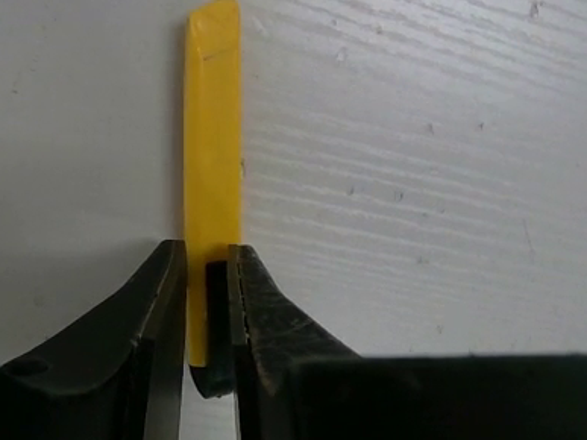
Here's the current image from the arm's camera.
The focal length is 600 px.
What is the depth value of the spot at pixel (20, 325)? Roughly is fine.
15 cm
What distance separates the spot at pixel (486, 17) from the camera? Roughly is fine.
16 cm
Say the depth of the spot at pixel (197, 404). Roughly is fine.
16 cm
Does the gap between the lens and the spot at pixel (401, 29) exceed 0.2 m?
no
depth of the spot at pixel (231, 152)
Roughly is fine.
15 cm
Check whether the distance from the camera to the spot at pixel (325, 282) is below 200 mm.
yes
